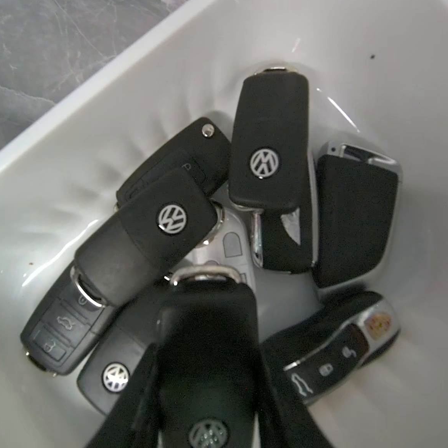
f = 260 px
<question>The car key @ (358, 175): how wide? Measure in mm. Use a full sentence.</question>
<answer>The car key @ (358, 175) has a width of 35 millimeters.</answer>
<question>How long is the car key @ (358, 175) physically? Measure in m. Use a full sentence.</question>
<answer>The true length of the car key @ (358, 175), not its pixel size, is 0.065 meters.</answer>
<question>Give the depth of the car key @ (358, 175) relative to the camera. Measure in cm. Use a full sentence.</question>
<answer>The car key @ (358, 175) lies at roughly 12.8 centimeters from the camera.</answer>
